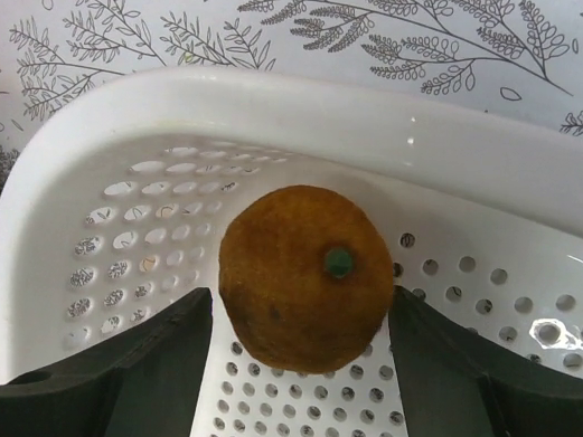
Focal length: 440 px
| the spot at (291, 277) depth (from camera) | 12.4 centimeters. |
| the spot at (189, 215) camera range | 15.5 centimeters. |
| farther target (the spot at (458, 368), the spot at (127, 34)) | The spot at (127, 34). |
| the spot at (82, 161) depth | 9.5 centimeters. |
